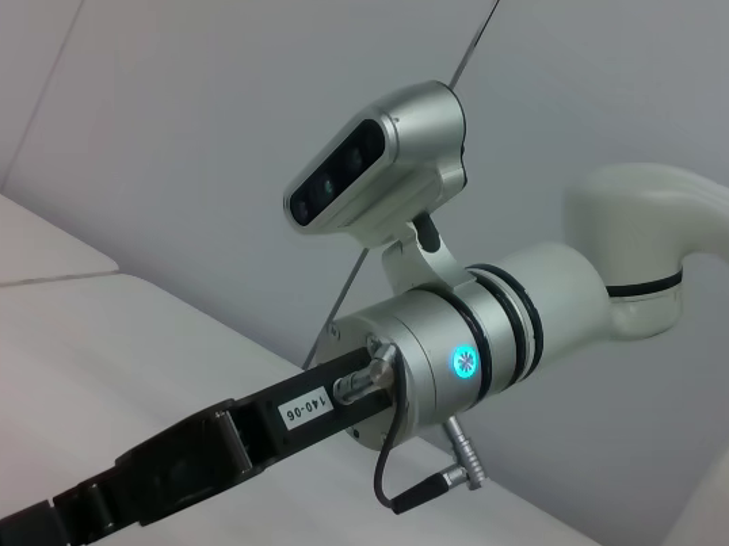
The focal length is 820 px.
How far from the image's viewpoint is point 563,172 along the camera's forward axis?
785mm

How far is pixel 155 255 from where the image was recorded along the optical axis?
0.869 metres

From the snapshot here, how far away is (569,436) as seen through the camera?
809mm

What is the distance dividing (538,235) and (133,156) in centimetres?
42.3

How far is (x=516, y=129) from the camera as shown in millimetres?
788

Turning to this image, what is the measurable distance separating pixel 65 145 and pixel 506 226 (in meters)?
0.469

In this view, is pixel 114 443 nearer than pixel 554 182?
Yes

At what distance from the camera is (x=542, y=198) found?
79.2cm

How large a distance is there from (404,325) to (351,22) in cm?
52.7

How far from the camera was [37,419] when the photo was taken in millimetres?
477

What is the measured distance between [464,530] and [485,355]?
1.046 ft

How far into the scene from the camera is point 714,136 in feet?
2.484

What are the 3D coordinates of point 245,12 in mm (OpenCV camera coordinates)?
(-119, -261, 827)

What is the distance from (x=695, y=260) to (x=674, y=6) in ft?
0.752

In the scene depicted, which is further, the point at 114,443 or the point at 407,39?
the point at 407,39

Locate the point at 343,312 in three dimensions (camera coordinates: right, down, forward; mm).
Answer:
(-21, 40, 841)

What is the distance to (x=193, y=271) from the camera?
2.834 feet

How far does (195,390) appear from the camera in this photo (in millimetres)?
635

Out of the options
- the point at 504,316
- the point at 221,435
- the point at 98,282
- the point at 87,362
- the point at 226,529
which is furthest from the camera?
the point at 98,282

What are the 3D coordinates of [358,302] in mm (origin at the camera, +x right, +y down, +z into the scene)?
(-6, 30, 838)

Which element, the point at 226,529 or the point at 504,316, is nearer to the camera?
the point at 504,316

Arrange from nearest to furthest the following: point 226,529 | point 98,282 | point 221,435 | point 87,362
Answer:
point 221,435
point 226,529
point 87,362
point 98,282

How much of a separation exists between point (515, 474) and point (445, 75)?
1.302 ft
